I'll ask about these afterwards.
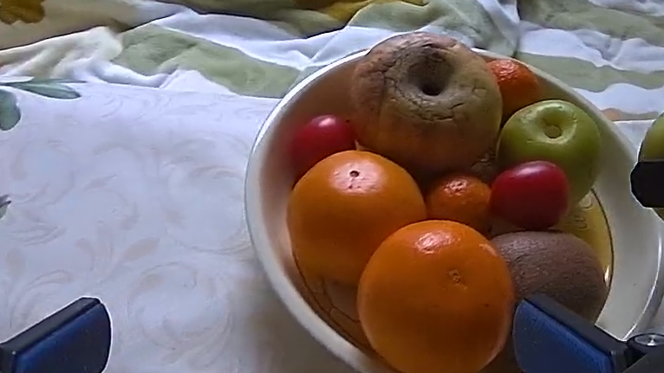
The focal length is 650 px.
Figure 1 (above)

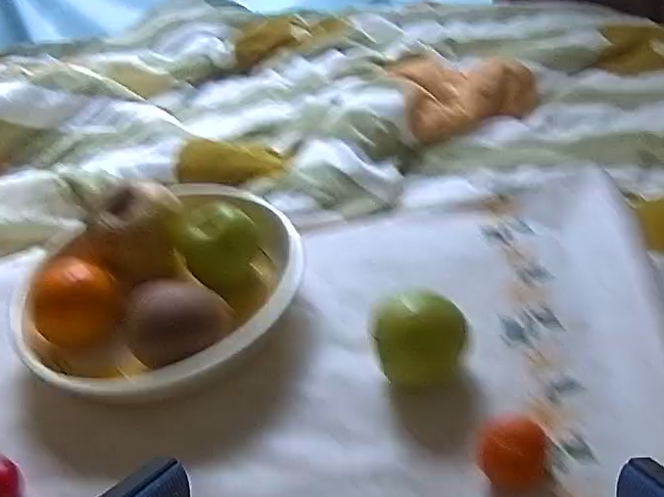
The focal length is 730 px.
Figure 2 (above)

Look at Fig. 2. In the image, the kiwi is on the left.
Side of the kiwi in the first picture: right.
